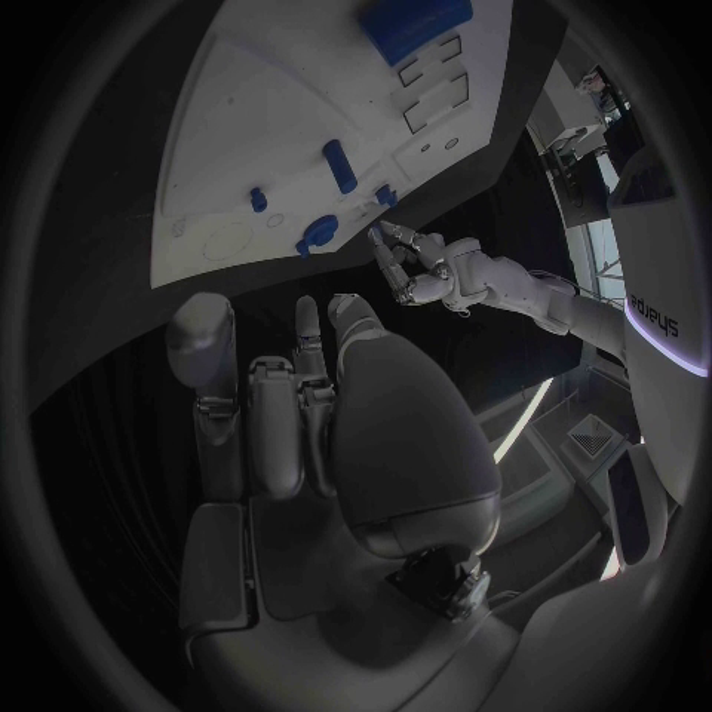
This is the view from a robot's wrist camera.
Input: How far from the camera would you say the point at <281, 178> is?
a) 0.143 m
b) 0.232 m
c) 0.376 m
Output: a
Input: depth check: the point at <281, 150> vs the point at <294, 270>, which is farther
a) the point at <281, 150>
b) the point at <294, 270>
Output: b
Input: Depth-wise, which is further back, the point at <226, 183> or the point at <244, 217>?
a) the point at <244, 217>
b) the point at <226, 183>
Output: a
